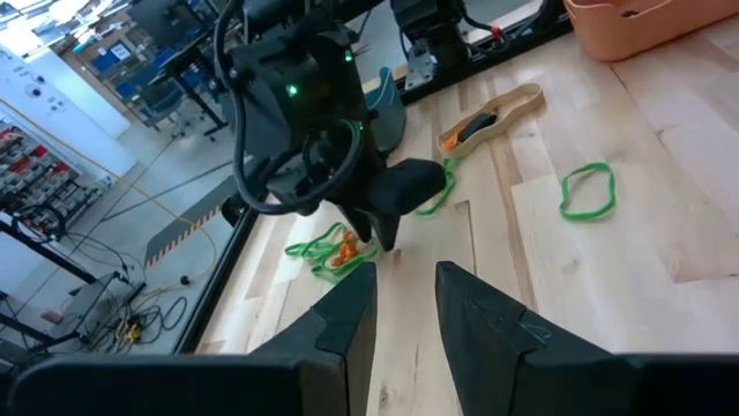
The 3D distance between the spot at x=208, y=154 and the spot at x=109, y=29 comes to 2.46m.
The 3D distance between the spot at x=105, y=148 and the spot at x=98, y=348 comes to 3.61m.
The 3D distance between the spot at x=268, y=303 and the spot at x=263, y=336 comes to 0.05m.
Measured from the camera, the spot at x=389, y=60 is 3.31m away.
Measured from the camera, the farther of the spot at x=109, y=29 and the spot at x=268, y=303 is the spot at x=109, y=29.
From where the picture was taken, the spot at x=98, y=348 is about 2.44m away.
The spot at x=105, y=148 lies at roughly 5.02m from the camera.
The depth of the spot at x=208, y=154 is 4.32m.
